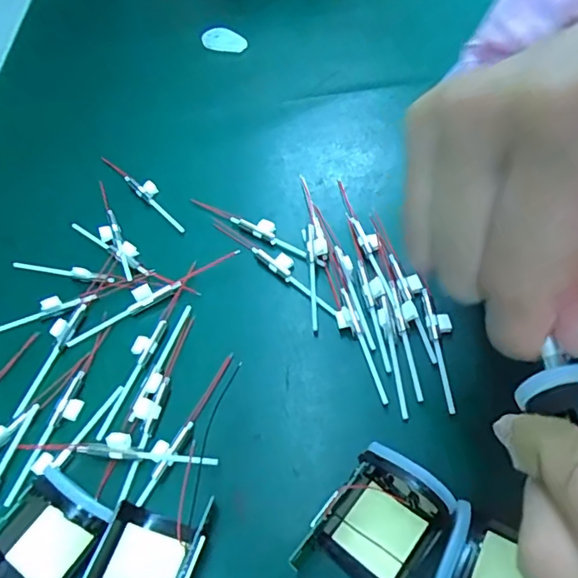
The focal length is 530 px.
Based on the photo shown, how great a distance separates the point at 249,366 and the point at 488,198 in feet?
0.461

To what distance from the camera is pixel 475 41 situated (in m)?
0.179

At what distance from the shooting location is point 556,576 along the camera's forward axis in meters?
0.104

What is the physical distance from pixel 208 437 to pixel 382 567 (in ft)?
0.268

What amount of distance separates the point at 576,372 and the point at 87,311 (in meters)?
0.218

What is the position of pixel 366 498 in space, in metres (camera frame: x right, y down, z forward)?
(0.029, 0.078, 0.196)

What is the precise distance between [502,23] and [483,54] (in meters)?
0.010

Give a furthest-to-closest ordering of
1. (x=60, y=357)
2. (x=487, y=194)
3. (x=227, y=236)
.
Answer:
1. (x=227, y=236)
2. (x=60, y=357)
3. (x=487, y=194)

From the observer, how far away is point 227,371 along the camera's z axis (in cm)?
23.5

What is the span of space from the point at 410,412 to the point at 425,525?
4.5 centimetres

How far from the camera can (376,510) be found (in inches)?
7.61

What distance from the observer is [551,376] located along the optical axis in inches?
4.83

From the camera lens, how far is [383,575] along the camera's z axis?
0.595 feet

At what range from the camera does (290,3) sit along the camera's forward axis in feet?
1.402

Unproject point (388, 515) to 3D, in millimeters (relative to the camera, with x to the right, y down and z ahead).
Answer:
(36, 83, 192)

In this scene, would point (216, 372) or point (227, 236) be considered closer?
point (216, 372)

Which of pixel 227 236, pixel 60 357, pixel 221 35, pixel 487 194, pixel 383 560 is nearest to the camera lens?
pixel 487 194

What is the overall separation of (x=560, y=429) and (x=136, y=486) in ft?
0.522

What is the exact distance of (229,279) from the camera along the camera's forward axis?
0.867 feet

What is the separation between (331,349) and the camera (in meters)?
0.241

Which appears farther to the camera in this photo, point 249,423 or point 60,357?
point 60,357

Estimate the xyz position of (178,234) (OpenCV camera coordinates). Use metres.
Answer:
(-0.060, -0.030, 0.288)

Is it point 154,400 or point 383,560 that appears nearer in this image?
point 383,560
